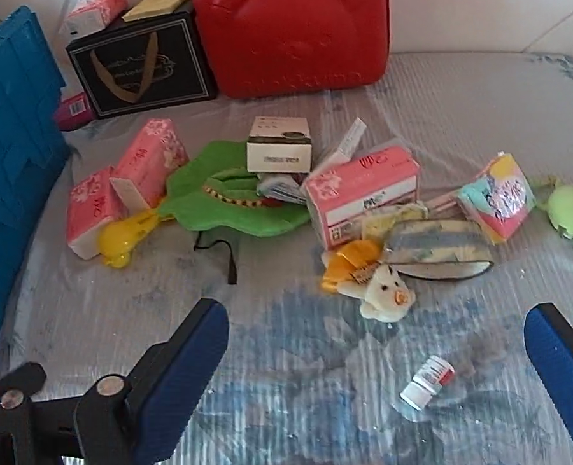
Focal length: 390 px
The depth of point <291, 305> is 42.3 centimeters.
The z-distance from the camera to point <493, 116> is 53.1 centimeters.
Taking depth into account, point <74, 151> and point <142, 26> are 27.0 centimeters apart.
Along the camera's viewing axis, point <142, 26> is 56.7 centimeters out.
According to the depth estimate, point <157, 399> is 8.3 centimeters from the camera.
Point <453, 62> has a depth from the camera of 63.7 centimeters.
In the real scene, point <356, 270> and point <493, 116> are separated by 36.1 centimeters, point to point.
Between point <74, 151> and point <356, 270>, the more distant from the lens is point <74, 151>.
